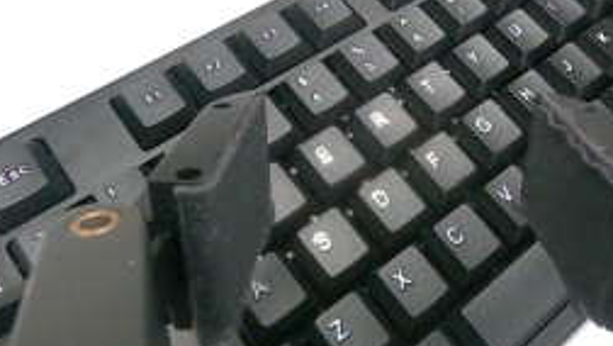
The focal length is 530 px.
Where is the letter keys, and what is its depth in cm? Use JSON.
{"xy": [387, 120], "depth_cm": 14.4}
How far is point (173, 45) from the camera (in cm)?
17.0
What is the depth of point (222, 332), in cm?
8.6
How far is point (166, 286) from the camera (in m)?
0.078
